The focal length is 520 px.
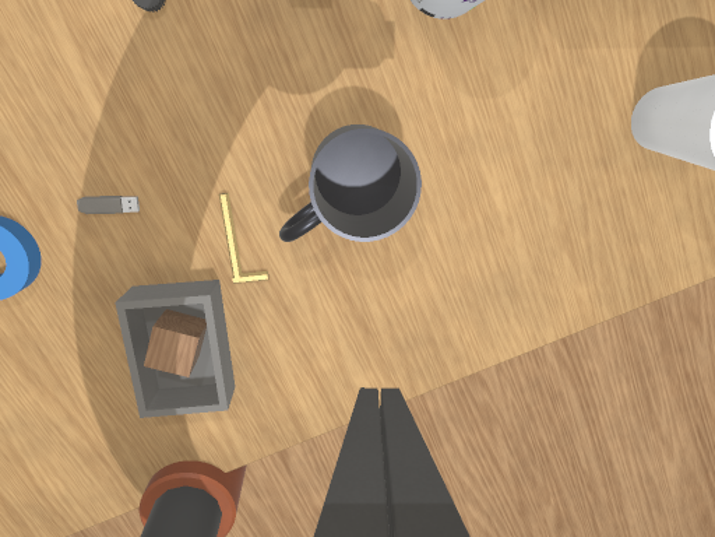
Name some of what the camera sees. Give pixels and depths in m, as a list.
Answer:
- tray (171, 388): 0.465 m
- plug (108, 204): 0.409 m
- mug (359, 186): 0.421 m
- cube (175, 343): 0.414 m
- hex key (233, 245): 0.426 m
- cup (679, 120): 0.356 m

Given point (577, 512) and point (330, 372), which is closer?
point (330, 372)

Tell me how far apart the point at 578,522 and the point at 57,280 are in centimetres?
140.6

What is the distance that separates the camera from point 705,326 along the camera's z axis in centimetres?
120.6

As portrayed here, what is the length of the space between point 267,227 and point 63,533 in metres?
0.373

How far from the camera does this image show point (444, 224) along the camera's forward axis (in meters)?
0.440

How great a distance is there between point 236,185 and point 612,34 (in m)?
0.319

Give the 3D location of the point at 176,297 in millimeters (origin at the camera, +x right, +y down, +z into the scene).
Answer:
(-142, 22, 405)

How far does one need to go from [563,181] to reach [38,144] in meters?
0.422

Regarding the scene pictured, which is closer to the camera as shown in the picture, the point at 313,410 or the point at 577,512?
the point at 313,410

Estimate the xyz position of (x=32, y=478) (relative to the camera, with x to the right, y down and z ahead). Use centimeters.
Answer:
(-30.7, 19.8, 48.8)

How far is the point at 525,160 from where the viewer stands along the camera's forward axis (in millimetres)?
428

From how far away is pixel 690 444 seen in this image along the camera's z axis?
1.305 metres

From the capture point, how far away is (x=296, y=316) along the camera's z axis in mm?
456

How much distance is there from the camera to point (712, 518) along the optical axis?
4.536 ft

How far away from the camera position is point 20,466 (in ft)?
1.585

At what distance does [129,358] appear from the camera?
1.366ft

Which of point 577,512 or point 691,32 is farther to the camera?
point 577,512
